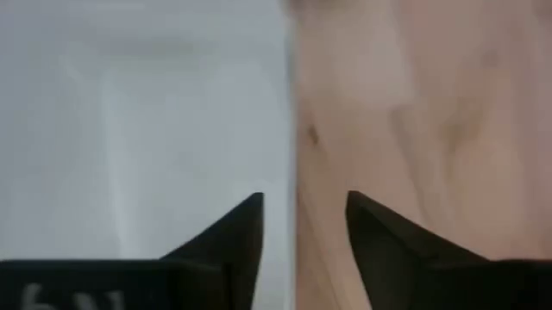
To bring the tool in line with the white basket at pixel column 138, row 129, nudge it left.
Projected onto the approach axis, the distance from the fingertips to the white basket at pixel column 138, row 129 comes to 4.7 inches.
